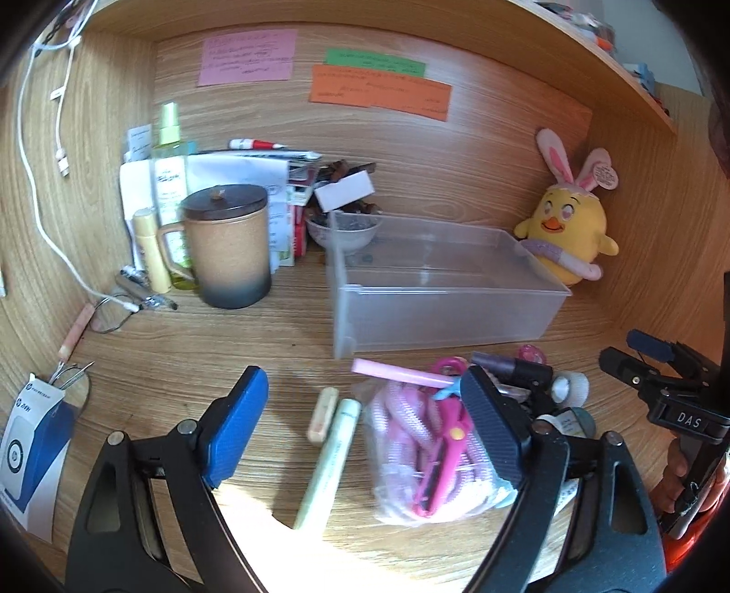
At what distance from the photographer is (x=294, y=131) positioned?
350 mm

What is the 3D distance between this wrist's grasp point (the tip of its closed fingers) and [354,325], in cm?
9.5

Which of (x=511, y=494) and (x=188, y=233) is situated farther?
(x=188, y=233)

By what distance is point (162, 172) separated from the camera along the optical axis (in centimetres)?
20.5

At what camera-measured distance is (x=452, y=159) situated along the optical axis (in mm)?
401

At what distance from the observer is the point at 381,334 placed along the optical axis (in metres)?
0.238

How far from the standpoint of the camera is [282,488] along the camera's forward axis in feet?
0.471

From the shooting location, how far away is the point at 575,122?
349mm

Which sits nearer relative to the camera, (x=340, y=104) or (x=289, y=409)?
(x=289, y=409)

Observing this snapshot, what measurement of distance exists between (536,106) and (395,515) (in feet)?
1.896

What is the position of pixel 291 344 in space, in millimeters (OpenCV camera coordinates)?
(-68, 45, 251)

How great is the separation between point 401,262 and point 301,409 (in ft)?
0.806

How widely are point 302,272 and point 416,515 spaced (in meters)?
0.299

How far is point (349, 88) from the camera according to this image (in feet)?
1.053

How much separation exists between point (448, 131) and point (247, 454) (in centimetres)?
47.3

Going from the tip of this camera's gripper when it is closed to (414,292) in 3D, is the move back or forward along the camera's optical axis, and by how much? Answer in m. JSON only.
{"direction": "forward", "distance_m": 0.079}

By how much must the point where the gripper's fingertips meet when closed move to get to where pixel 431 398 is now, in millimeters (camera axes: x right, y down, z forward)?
(48, 39, 57)

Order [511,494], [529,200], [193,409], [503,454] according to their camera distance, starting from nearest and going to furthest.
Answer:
[503,454]
[511,494]
[193,409]
[529,200]

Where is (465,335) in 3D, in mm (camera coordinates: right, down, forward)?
(99, 40, 263)

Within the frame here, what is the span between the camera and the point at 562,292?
0.813ft

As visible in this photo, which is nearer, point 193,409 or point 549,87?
point 193,409

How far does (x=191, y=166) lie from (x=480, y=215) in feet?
1.499

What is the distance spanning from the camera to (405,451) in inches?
6.24

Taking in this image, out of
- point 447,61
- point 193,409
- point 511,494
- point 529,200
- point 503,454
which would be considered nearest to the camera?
point 503,454

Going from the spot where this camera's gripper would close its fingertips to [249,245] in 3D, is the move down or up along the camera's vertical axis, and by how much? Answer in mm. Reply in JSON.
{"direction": "up", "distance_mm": 81}

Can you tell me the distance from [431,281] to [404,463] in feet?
0.847

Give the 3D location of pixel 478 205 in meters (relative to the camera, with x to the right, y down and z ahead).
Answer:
(0.202, -0.159, 0.452)
